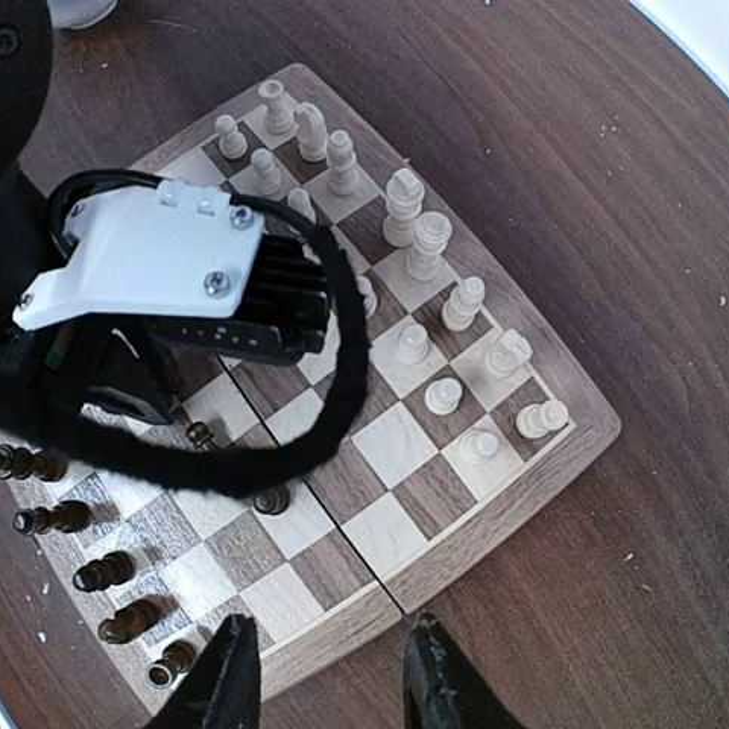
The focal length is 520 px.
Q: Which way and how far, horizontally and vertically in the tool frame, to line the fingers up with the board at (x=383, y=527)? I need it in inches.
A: 1.0 to the right, 3.0 down
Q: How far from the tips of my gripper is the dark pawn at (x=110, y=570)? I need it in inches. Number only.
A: 6.4
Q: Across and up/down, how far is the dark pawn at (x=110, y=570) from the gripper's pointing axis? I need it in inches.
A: 4.0 to the left, 3.5 down
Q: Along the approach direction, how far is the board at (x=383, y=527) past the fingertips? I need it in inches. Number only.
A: 4.6
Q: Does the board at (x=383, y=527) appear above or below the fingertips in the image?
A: above
